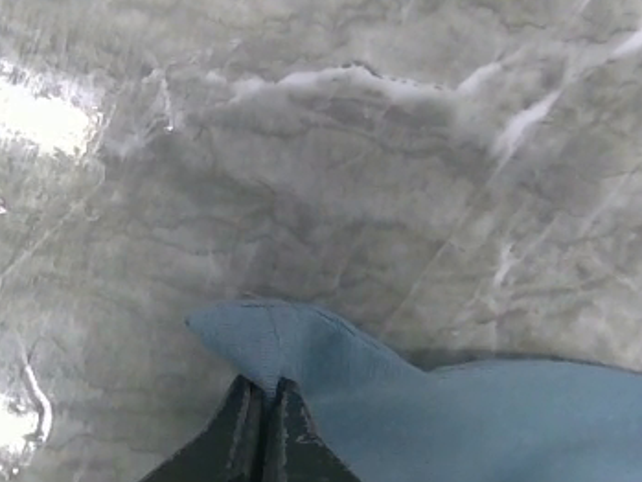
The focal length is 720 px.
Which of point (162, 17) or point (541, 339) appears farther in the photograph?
point (541, 339)

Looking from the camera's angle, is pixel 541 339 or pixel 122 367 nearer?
pixel 122 367

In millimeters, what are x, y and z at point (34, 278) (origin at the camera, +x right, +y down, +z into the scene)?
(-63, 8, 155)

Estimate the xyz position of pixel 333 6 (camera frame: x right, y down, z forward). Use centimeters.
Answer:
(0.3, -5.1, 16.4)

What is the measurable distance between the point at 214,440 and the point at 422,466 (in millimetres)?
88

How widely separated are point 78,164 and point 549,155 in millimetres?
110

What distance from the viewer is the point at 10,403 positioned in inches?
6.17

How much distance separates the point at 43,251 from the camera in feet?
0.510

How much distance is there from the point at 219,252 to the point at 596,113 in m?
0.097

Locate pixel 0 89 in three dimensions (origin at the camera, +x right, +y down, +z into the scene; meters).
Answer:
(-0.067, -0.031, 0.150)

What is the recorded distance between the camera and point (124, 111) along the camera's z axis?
15.6cm

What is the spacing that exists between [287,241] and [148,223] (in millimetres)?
32

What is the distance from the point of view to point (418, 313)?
0.175 meters

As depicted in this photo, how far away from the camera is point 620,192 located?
0.602ft

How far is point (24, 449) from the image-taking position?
158 millimetres

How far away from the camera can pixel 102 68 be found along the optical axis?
15.4 centimetres

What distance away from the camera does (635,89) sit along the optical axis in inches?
7.14

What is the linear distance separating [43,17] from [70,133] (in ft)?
0.078

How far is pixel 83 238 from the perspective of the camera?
157 mm

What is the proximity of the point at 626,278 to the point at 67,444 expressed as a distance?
144 mm

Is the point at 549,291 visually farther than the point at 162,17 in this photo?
Yes
